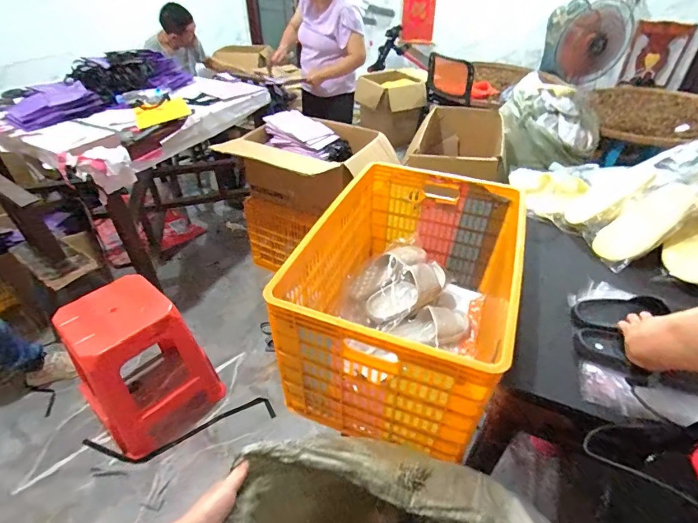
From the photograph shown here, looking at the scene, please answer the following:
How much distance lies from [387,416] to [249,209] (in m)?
1.331

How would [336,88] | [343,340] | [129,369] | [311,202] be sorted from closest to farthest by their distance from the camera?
[343,340] → [129,369] → [311,202] → [336,88]

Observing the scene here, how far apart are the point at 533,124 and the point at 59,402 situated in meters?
2.553

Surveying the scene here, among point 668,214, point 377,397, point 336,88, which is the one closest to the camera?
point 377,397

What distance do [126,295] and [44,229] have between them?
348 mm

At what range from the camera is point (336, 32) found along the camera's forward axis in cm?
189.7

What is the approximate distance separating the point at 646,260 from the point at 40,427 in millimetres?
1917

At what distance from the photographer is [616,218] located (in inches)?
38.95

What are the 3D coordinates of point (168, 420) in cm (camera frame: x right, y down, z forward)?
(-60.7, 53.6, 130.6)

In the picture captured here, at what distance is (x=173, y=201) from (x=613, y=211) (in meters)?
1.838

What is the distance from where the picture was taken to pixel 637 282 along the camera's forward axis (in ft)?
3.063

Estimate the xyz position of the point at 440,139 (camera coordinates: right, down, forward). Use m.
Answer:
(0.527, -0.705, 2.241)

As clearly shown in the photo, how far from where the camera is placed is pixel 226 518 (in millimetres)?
462

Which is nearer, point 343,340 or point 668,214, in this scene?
point 343,340

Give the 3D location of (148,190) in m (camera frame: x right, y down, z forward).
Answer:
(-0.968, -0.341, 1.866)

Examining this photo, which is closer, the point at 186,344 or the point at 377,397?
the point at 377,397

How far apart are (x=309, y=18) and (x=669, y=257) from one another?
185.2 cm

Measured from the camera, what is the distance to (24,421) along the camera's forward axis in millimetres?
1340

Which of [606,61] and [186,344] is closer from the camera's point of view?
[186,344]

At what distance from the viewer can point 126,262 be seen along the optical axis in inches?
77.10

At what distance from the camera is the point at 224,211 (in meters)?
2.472

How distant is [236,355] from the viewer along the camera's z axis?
162.7 cm

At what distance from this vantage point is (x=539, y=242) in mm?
1024
